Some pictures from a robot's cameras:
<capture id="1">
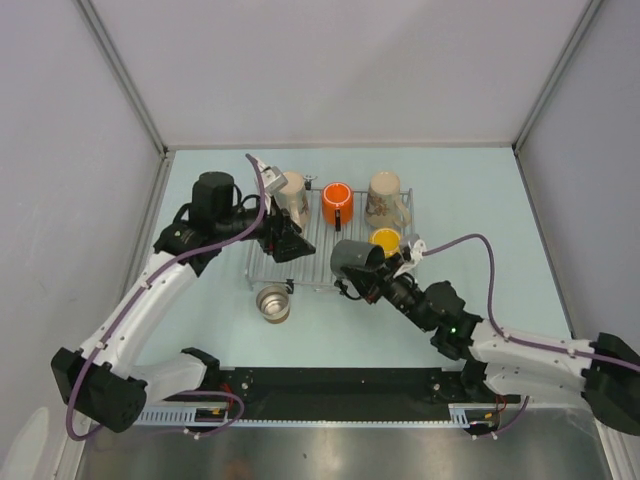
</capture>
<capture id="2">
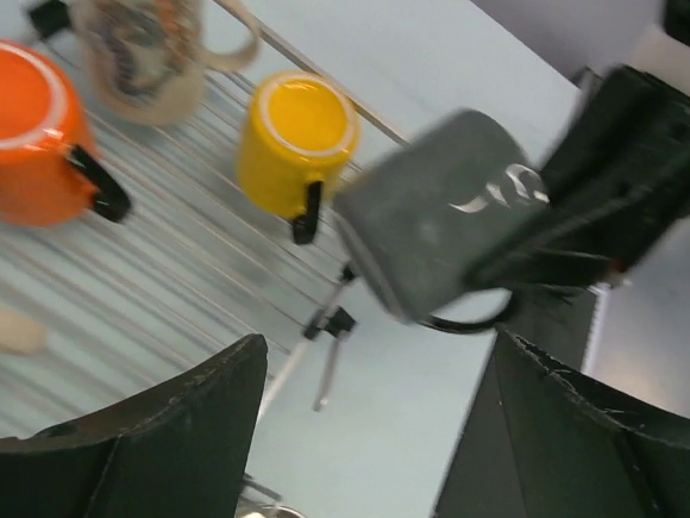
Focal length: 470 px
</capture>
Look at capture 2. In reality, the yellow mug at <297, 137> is 8 cm wide.
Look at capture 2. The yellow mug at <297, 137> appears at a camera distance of 33 cm.
